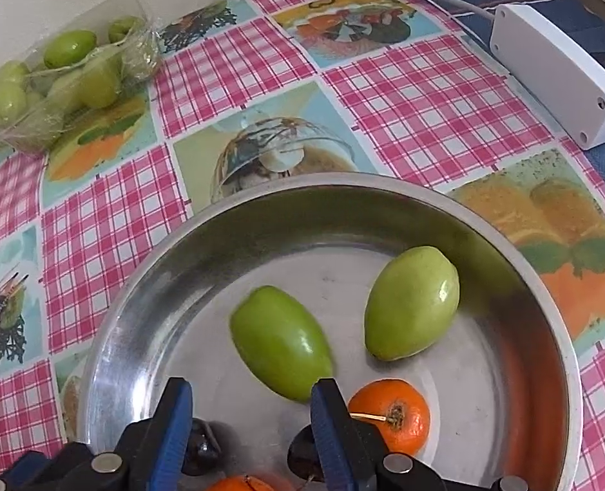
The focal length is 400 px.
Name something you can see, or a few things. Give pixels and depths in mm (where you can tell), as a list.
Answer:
- white box (562, 82)
- steel bowl (111, 346): 180 mm

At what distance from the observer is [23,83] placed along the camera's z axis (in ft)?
0.934

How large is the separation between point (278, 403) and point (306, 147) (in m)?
0.157

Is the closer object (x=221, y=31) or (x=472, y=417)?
(x=472, y=417)

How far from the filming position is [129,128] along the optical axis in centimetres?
29.2

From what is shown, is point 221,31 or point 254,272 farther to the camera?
point 221,31

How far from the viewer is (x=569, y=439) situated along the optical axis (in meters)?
0.121

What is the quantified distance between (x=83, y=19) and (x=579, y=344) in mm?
502

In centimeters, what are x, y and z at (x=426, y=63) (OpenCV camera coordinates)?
(9.7, -13.9, 26.9)

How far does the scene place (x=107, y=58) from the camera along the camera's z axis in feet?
0.908

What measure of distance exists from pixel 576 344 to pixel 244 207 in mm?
190

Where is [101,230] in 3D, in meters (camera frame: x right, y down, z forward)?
(-0.141, -0.013, 0.254)

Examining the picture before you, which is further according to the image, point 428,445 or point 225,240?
point 225,240

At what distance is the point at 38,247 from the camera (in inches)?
10.29

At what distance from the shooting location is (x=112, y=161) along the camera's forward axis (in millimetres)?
279

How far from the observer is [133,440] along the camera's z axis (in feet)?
0.268

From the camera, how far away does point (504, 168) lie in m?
0.219

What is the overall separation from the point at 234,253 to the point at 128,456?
143 millimetres
